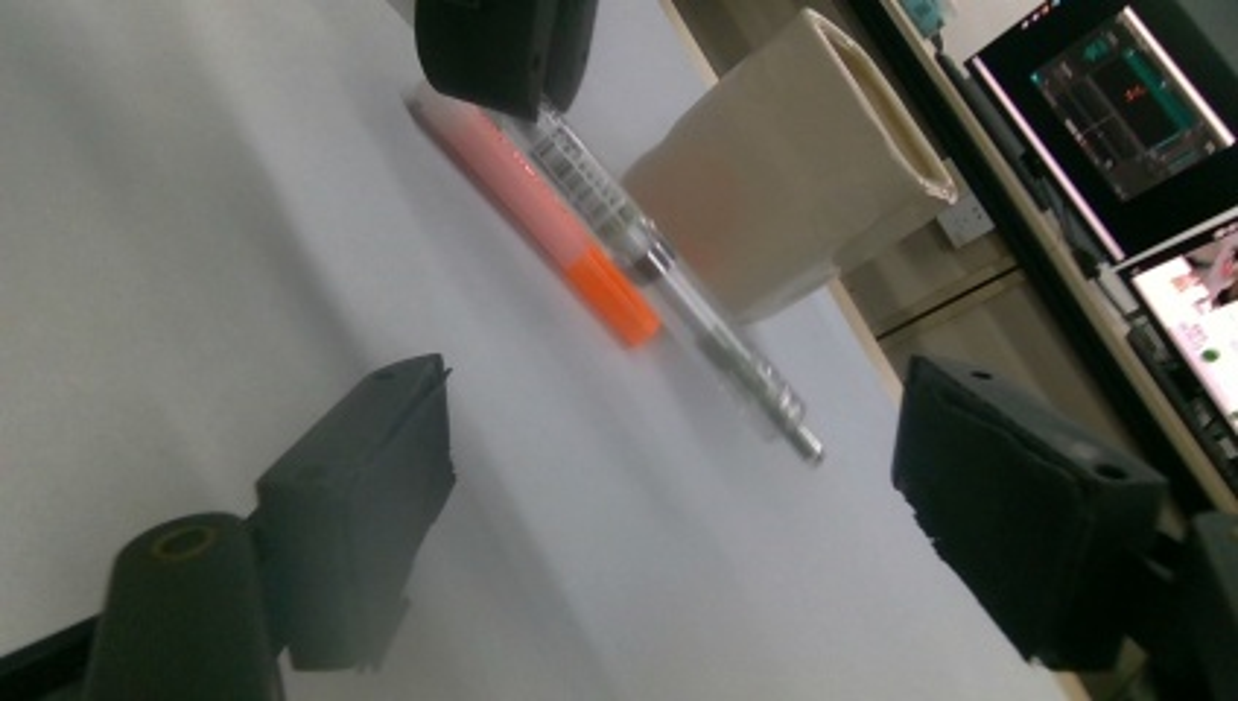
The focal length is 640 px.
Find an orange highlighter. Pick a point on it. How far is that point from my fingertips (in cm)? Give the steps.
Where the fingertips would meet: pixel (667, 398), depth ≈ 11.2 cm
Orange highlighter: pixel (489, 156), depth ≈ 22.2 cm
Ahead = object depth - fingertip depth = 22.2 - 11.2 = 11.0 cm
Right of the fingertips ≈ -5.4 cm
Down from the fingertips ≈ -7.7 cm
Total distance = √(ahead² + right² + down²) = √(11.0² + (-5.4)² + (-7.7)²) = 14.5 cm
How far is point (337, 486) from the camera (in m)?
0.061
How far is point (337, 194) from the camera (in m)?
0.183
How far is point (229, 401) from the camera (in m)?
0.137
